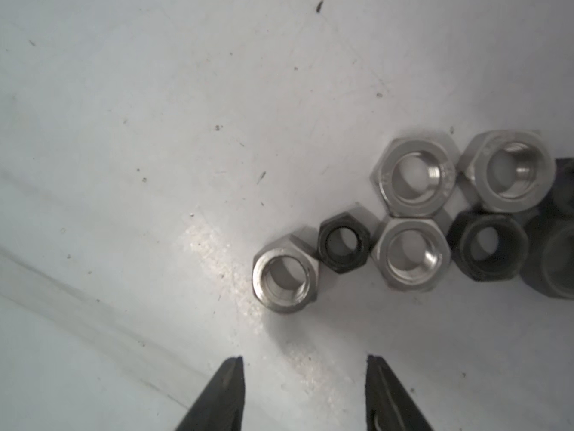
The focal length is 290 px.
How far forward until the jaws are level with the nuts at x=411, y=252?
2.5 cm
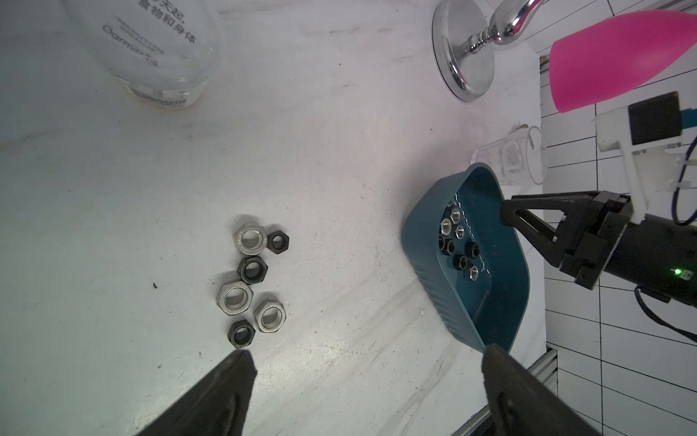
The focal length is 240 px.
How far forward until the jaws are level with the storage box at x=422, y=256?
17.2 cm
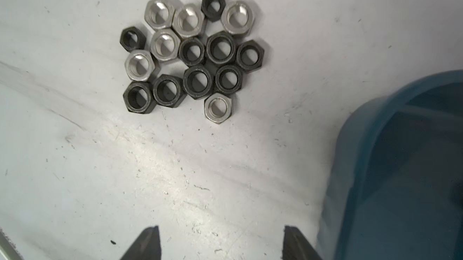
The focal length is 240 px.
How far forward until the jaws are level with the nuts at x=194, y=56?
12.3 cm
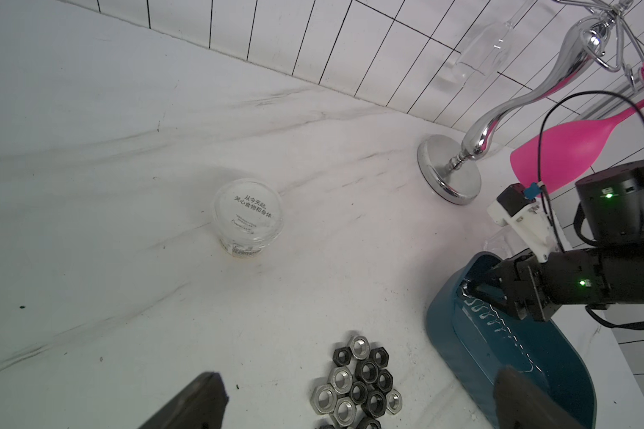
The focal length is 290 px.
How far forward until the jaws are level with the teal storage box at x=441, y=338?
19.6 cm
